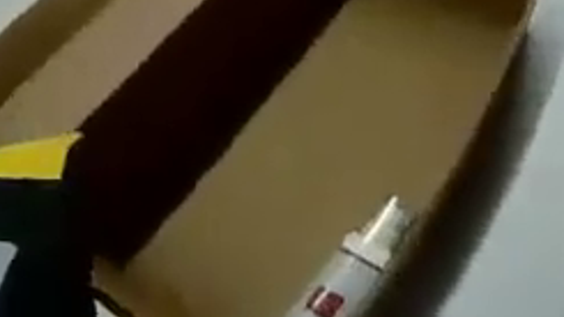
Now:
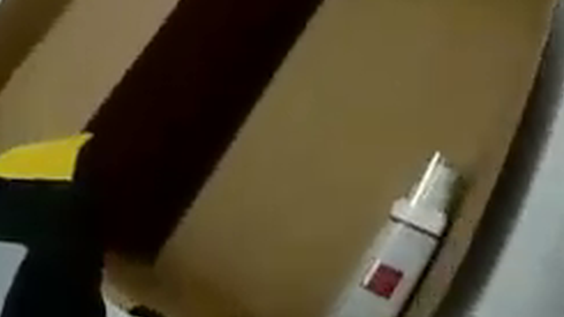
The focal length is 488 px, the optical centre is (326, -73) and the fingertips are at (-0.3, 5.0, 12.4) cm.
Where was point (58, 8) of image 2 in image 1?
[67, 34]
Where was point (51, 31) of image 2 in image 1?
[58, 53]
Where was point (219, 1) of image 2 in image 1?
[209, 38]
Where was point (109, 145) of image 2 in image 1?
[97, 153]
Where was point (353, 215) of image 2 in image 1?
[311, 243]
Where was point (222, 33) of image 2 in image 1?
[209, 68]
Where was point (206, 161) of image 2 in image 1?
[183, 184]
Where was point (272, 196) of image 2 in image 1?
[241, 222]
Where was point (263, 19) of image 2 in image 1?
[250, 61]
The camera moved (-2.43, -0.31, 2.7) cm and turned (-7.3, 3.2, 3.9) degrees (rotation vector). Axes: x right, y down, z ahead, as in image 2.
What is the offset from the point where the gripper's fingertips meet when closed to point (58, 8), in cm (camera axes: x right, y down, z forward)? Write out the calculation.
In image 1: (67, 34)
Lens distortion: too large to triangulate
Estimated depth: about 30.3 cm
Right of the camera: about -18.9 cm
Down from the camera: about 5.7 cm
Offset = (right, down, depth) - fingertips = (-18.9, 5.7, 30.3) - (-0.3, 5.0, 12.4) = (-18.6, 0.7, 17.9) cm
Between the fingers? no
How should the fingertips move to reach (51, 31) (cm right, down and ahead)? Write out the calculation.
In image 1: (58, 53)
Lens distortion: too large to triangulate
Estimated depth: about 29.4 cm
Right of the camera: about -19.1 cm
Down from the camera: about 7.2 cm
Offset = (right, down, depth) - fingertips = (-19.1, 7.2, 29.4) - (-0.3, 5.0, 12.4) = (-18.8, 2.2, 17.0) cm
Between the fingers? no
